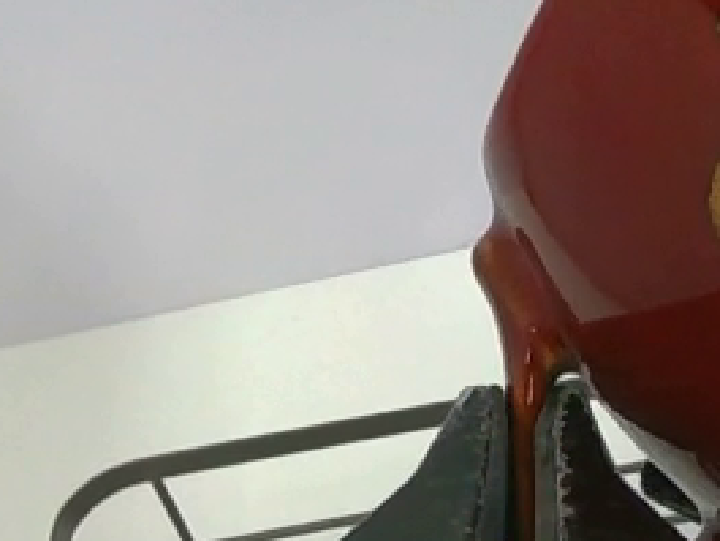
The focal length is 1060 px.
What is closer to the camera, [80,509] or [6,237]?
[80,509]

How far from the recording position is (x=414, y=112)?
1.784 ft

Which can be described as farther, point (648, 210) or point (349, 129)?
point (349, 129)

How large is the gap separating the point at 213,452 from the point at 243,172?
221 millimetres

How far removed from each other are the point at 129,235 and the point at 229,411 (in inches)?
4.34

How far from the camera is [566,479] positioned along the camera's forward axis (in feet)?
0.34

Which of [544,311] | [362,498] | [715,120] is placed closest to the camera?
[715,120]

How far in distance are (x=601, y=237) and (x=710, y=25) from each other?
0.03 metres

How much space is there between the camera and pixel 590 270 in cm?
11.9

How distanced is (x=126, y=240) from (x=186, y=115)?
0.265ft

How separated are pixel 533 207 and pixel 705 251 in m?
0.03

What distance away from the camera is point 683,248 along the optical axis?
0.11 m

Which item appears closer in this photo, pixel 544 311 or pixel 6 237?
pixel 544 311

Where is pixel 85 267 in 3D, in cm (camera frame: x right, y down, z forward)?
(-14.1, -0.1, 58.3)

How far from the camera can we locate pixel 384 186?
569 mm

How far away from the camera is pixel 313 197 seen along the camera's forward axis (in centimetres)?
57.0

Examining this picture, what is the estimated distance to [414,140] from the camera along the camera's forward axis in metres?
0.55

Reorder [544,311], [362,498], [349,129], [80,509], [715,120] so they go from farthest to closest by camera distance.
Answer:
1. [349,129]
2. [362,498]
3. [80,509]
4. [544,311]
5. [715,120]

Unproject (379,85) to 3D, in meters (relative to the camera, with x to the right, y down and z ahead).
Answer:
(0.011, -0.092, 0.533)

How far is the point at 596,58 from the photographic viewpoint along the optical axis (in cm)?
11.8

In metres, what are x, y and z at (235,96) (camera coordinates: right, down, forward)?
(-0.059, -0.084, 0.530)

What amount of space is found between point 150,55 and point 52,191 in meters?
0.09

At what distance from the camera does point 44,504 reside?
1.681 ft
